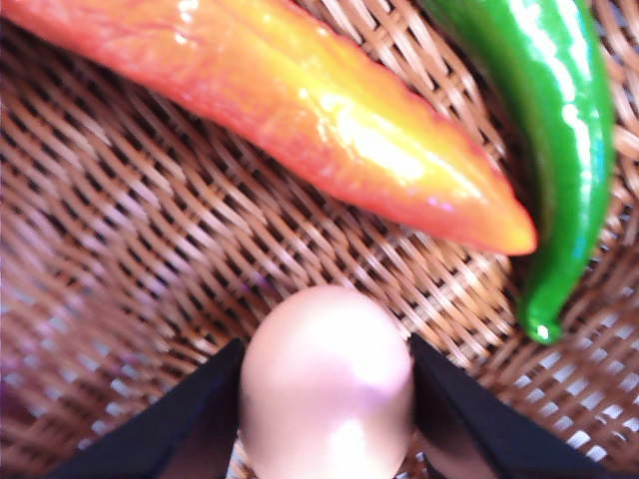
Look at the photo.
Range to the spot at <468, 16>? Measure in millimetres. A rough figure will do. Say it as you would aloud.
One hundred one millimetres
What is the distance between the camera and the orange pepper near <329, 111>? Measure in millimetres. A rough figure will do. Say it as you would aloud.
Ninety-six millimetres
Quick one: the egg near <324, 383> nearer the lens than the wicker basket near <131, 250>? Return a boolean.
True
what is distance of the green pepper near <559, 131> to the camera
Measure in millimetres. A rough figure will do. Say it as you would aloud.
One hundred seven millimetres
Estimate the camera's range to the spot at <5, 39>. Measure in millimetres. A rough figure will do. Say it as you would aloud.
One hundred thirteen millimetres
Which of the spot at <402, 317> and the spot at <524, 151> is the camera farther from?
The spot at <402, 317>
